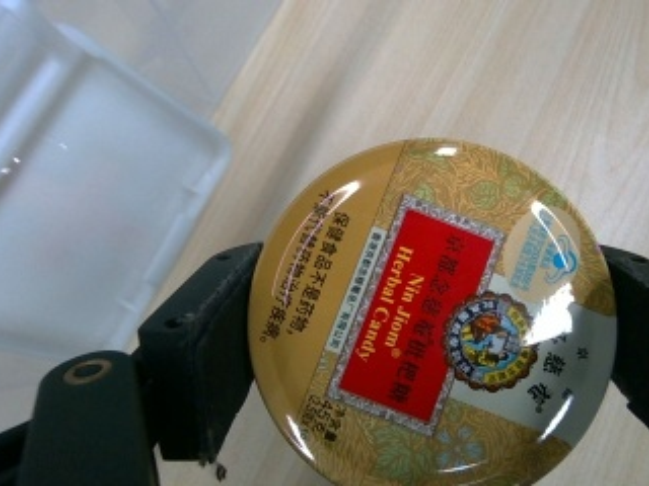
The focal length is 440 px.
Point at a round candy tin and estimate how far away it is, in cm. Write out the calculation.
Pixel: (430, 318)
Endpoints: (250, 311), (613, 311)
Apparent size = 613 - 250 = 363 px
True size ~ 6.5 cm
Depth = focal length * true size / apparent size = 440 * 6.5 / 363 = 7.9 cm
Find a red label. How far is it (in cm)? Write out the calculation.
Pixel: (396, 371)
Endpoints: (383, 406), (451, 226)
Apparent size = sqrt((451 - 383)**2 + (406 - 226)**2) = 192 px
True size ~ 3.4 cm
Depth = focal length * true size / apparent size = 440 * 3.4 / 192 = 7.8 cm
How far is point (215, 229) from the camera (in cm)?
17.4
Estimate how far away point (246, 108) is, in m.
0.184
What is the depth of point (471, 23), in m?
0.197
